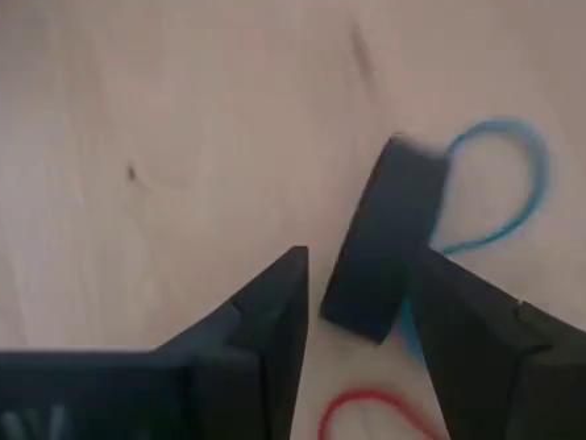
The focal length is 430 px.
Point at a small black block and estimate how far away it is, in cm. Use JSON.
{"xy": [383, 235], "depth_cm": 11.8}
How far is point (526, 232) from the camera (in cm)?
13.0
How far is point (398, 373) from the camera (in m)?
0.125
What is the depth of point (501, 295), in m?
0.078
